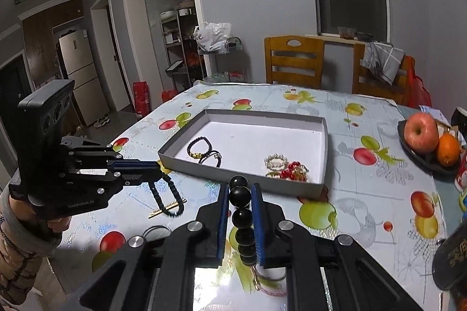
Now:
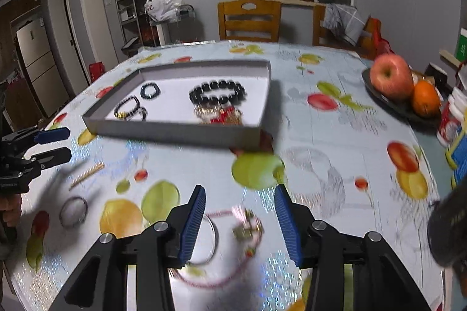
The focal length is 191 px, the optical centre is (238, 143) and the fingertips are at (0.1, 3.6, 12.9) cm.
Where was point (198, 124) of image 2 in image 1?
[271, 176]
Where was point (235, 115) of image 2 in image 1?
[302, 170]
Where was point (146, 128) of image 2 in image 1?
[223, 173]
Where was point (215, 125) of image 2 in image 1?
[287, 180]
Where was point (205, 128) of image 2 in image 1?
[279, 181]
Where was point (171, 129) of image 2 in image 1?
[247, 178]
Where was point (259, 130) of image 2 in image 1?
[321, 186]
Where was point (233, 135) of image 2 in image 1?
[301, 188]
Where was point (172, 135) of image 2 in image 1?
[247, 182]
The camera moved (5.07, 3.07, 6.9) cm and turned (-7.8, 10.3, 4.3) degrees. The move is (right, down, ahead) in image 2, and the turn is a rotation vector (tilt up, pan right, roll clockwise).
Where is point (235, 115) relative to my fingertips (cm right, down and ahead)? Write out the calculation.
Match in image 1: (302, 170)
Lens distortion: small
Without the rotation = (302, 170) rotated by (7.8, -10.3, -4.3) degrees = (266, 140)
Shift in x = 266 - 235 = 31 px
Pixels from centre = 266 - 238 = 28 px
Depth = (focal length * move right - pixels from centre * move ahead) / shift = (191 * 5.07 - 28 * 6.9) / 31 = (968.37 - 193.2) / 31 = 775.17 / 31 = 25.0 cm
Right of the camera = (x - centre x) * depth / focal length = (235 - 238) * 25.0 / 191 = -0.4 cm
Down from the camera = (y - centre y) * depth / focal length = (115 - 143) * 25.0 / 191 = -3.7 cm
From the fingertips = (right, down, depth) - fingertips = (-0.4, -3.7, 25.0) - (0.1, 3.6, 12.9) = (-0.5, -7.3, 12.1) cm
If I closed now, would that point be between the fingertips? no
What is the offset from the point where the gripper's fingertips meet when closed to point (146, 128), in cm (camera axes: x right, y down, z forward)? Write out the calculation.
Match in image 1: (223, 173)
Lens distortion: too large to triangulate
Estimated depth ≈ 21.7 cm
Right of the camera ≈ -11.4 cm
Down from the camera ≈ -1.9 cm
From the fingertips = (right, down, depth) - fingertips = (-11.4, -1.9, 21.7) - (0.1, 3.6, 12.9) = (-11.5, -5.5, 8.8) cm
If I closed now, would that point be between the fingertips? no
